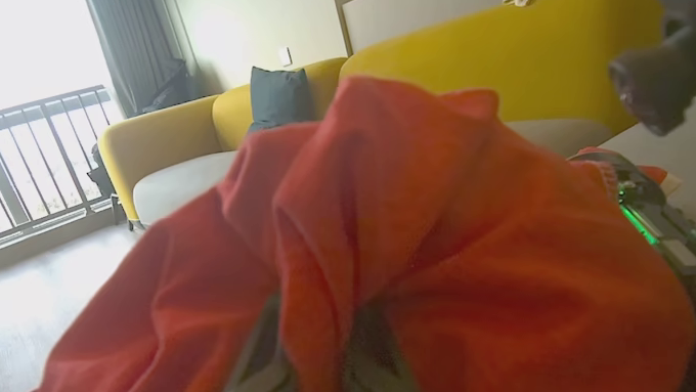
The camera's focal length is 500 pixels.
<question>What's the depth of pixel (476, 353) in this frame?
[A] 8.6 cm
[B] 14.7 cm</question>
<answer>[A] 8.6 cm</answer>
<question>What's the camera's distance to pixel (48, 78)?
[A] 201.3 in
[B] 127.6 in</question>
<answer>[B] 127.6 in</answer>
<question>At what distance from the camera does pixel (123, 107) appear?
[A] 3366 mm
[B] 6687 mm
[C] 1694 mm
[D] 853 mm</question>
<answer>[A] 3366 mm</answer>
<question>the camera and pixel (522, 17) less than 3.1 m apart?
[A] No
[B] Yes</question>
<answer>[B] Yes</answer>
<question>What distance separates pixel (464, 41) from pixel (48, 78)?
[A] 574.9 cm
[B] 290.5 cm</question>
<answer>[B] 290.5 cm</answer>
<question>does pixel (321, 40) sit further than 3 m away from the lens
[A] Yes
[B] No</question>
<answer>[B] No</answer>
